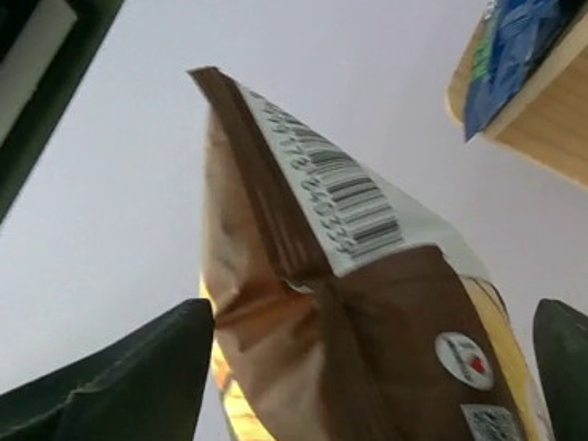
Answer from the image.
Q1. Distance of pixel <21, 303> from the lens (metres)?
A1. Around 0.851 m.

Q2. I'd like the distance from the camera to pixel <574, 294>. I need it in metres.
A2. 0.787 m, roughly.

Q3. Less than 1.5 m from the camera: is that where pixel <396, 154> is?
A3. Yes

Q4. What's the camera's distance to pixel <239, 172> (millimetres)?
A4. Maybe 154 mm.

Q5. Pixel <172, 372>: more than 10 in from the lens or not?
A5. No

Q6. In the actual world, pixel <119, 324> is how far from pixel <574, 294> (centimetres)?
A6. Somewhere around 59.4 cm.

